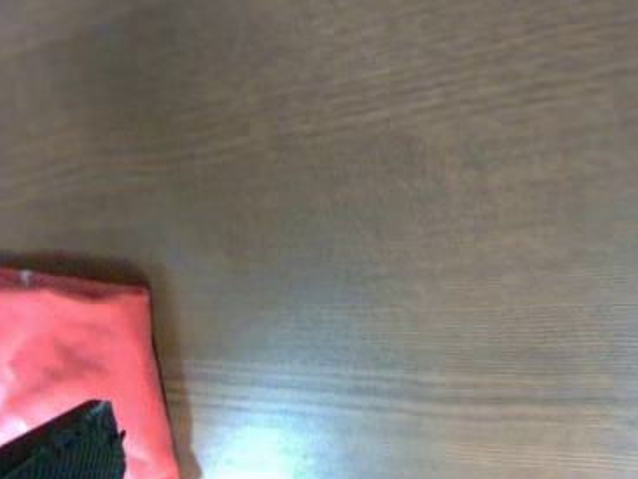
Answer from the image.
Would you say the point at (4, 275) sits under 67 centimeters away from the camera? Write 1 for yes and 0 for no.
1

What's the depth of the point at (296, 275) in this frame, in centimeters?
36 centimeters

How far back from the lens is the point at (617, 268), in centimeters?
27 centimeters

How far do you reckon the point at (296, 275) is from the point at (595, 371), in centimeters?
18 centimeters

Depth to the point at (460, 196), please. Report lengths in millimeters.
297 millimeters

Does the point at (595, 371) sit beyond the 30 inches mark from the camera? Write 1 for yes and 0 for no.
0

